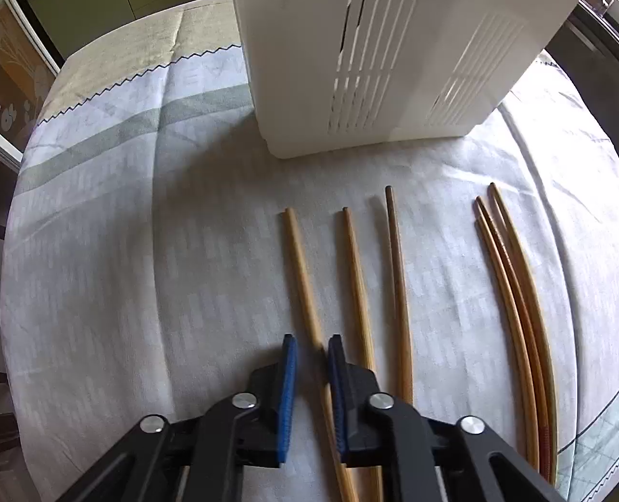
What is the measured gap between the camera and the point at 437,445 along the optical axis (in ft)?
0.202

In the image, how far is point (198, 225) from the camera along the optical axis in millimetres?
141

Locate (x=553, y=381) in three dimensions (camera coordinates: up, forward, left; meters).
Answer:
(-0.074, 0.118, -0.146)

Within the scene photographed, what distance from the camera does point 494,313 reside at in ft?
0.438

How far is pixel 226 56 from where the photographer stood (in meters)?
0.178

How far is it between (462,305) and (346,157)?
0.323 ft

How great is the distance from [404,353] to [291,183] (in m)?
0.099

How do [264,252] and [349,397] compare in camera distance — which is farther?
[264,252]

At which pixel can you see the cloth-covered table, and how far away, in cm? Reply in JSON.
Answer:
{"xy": [121, 246], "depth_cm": 13.6}

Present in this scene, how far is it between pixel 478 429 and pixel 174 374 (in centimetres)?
12.6

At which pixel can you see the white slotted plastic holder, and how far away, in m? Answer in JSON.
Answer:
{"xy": [385, 54], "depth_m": 0.091}

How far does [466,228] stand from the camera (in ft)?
0.479

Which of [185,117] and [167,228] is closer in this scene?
[167,228]

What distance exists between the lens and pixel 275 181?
0.487 ft

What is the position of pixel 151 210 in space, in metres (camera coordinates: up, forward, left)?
(0.023, 0.142, 0.085)

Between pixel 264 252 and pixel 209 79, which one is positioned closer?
pixel 264 252

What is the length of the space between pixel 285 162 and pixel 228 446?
5.25 inches

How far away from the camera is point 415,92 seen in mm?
114

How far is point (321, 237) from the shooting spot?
5.56 inches
